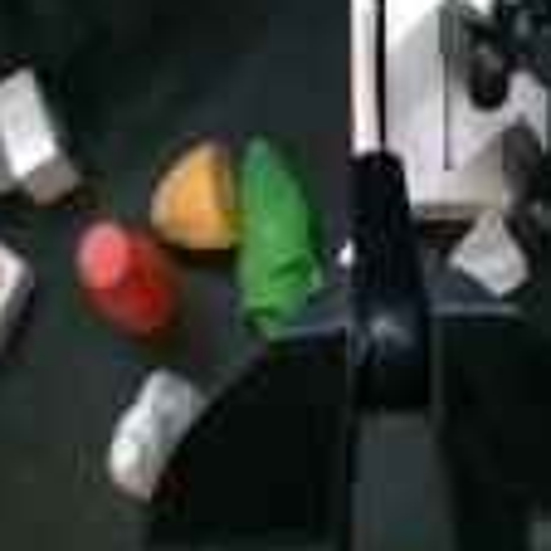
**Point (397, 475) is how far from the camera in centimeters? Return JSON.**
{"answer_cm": 34.6}

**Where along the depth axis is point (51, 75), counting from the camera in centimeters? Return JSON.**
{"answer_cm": 38.7}

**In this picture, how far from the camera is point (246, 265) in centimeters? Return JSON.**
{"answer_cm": 36.1}

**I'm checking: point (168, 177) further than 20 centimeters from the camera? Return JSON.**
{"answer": true}

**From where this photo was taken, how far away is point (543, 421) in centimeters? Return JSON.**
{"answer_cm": 8.6}

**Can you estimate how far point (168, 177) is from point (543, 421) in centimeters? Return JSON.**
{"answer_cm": 29.0}

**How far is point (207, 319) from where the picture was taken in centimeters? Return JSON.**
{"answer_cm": 36.8}

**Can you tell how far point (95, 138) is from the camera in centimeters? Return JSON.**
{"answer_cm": 38.1}

